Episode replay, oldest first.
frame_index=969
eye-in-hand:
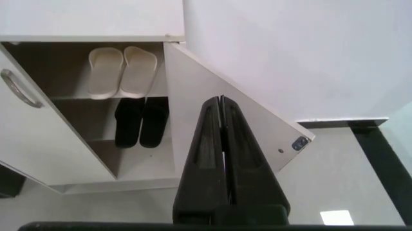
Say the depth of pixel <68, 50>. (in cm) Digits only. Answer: 59.6
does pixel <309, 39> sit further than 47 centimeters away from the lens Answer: Yes
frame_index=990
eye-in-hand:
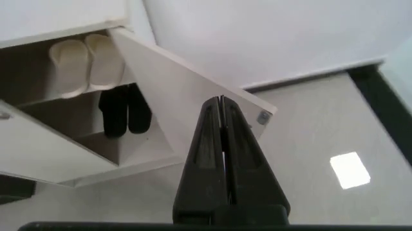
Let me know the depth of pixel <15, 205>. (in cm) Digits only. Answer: 97.0
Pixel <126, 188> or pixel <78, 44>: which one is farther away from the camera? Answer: pixel <126, 188>
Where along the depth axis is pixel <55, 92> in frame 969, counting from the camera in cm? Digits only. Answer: 53.3
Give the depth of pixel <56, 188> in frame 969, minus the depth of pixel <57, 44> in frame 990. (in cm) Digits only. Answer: 38.4
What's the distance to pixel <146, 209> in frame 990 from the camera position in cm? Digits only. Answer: 93.6
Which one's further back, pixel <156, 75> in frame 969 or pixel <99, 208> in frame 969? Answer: pixel <99, 208> in frame 969
